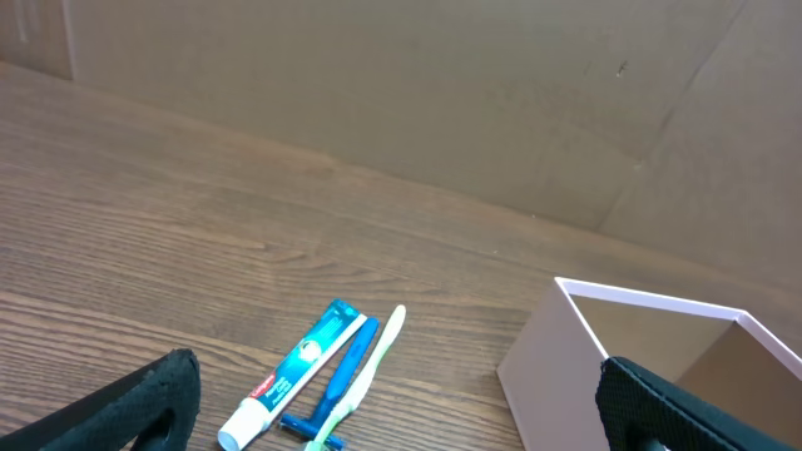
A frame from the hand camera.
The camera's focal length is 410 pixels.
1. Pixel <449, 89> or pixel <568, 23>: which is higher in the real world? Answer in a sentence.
It's pixel <568, 23>.
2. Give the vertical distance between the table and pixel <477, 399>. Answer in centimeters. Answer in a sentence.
Its height is 0 cm.
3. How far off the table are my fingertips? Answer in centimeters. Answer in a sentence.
The drop is 17 cm.
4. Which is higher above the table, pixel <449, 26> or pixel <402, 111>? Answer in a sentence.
Pixel <449, 26> is higher.
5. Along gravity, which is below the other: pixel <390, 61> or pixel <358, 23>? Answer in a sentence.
It's pixel <390, 61>.
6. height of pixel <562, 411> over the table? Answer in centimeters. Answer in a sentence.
Its height is 5 cm.
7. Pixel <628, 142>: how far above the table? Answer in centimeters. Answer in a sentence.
It's 15 cm up.
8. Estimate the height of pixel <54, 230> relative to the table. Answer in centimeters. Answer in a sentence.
It's 0 cm up.
